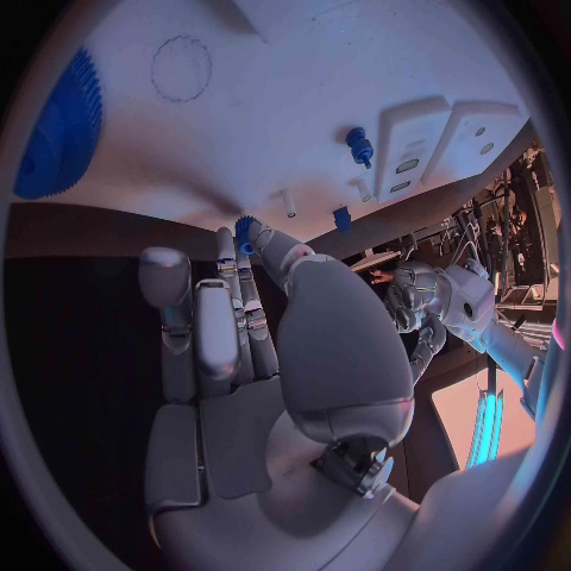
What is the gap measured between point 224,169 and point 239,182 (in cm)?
1.6

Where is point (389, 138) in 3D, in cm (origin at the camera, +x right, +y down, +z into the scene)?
(7.5, -8.2, 7.7)

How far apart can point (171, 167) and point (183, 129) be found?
22mm

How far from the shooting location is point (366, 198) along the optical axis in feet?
0.449

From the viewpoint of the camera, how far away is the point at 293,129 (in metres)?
0.073

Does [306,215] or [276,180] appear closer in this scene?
[276,180]

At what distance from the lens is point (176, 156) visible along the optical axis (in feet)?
0.206

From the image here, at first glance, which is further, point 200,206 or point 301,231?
point 301,231

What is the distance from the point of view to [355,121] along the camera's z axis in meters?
0.071

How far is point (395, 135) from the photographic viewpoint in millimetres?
74

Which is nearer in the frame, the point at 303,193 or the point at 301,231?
the point at 303,193

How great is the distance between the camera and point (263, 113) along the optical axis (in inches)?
2.36

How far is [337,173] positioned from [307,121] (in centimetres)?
5.9

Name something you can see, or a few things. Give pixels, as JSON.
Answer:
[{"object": "board", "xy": [297, 71]}, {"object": "blue toothed wheel", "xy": [60, 125]}]

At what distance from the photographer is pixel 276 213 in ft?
0.516

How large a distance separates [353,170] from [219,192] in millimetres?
112

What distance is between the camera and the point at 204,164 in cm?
7.6

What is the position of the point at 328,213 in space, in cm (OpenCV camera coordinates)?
(6.1, -7.3, 18.9)
